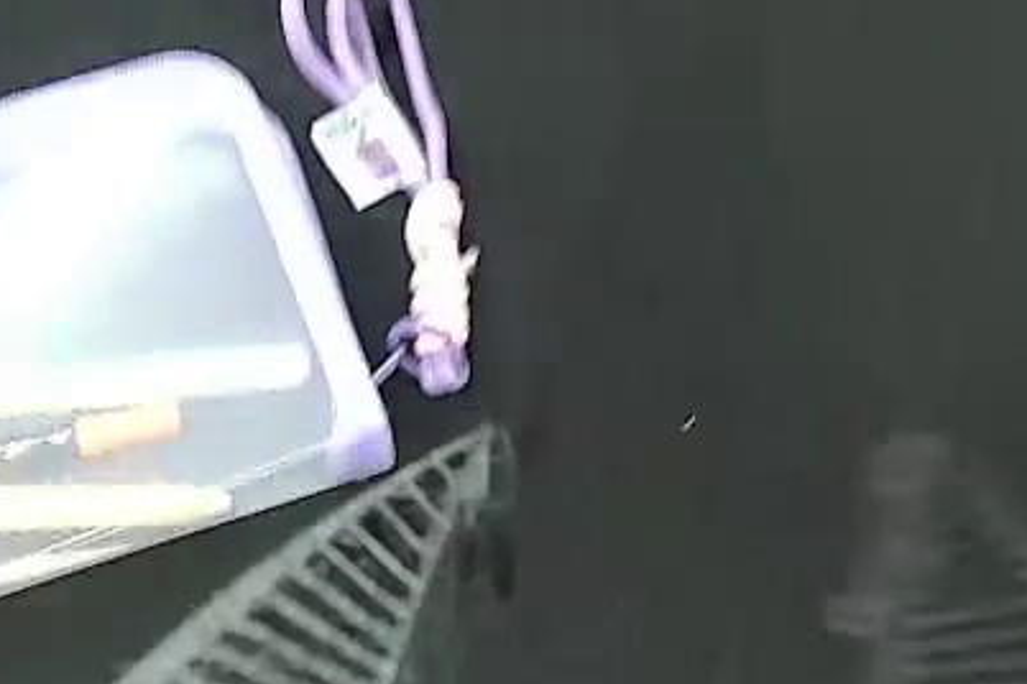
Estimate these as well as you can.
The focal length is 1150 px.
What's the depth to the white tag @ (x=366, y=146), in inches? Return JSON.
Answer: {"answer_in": 13.8}
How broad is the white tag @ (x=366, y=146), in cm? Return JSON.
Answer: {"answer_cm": 2.8}
